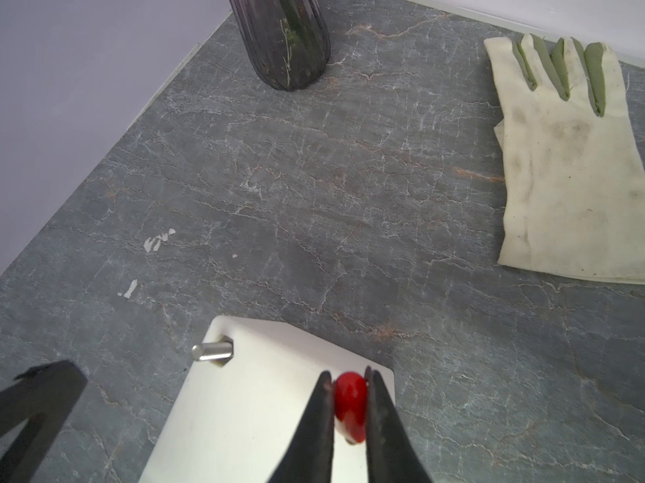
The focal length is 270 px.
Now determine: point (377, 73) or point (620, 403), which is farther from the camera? Point (377, 73)
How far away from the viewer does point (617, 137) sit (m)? 0.226 m
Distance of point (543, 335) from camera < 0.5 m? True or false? True
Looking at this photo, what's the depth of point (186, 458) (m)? 0.144 m
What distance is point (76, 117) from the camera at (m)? 0.367 m
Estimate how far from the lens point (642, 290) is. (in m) 0.199 m
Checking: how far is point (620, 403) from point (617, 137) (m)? 0.215 m
